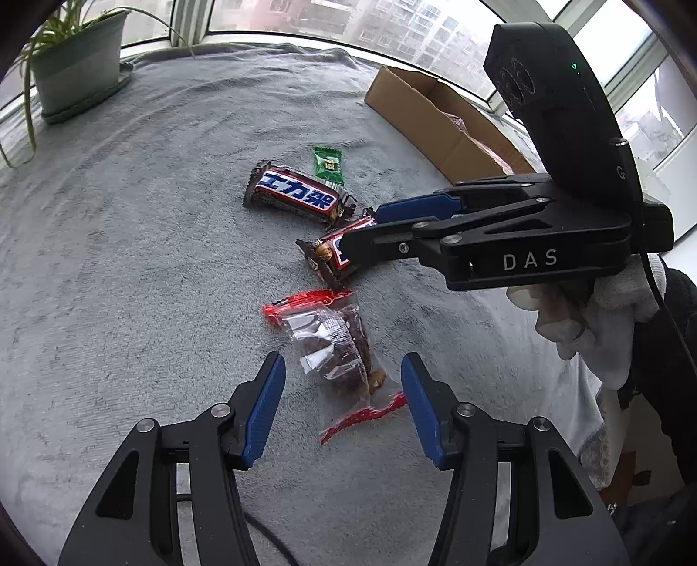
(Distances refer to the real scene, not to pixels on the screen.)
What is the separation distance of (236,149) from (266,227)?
0.09m

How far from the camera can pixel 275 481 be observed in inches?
4.24

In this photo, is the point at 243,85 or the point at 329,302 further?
the point at 243,85

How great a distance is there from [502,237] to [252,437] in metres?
0.10

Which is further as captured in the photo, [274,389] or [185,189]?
[185,189]

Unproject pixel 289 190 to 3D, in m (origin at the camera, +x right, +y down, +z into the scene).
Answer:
(-0.035, -0.066, 0.165)

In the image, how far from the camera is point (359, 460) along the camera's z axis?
5.01 inches

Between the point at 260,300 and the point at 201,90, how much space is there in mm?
263

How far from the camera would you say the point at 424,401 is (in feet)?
0.27

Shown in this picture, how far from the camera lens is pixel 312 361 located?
12.4 centimetres

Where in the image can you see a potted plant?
(74,65)

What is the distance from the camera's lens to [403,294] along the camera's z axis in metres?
0.18

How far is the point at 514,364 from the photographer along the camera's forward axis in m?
0.20

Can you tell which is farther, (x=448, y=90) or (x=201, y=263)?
(x=448, y=90)

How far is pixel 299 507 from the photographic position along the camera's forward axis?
10.5cm

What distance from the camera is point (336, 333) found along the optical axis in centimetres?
12.7

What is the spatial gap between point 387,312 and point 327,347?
63mm

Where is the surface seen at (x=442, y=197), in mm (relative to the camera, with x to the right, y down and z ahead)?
(62, -58, 153)
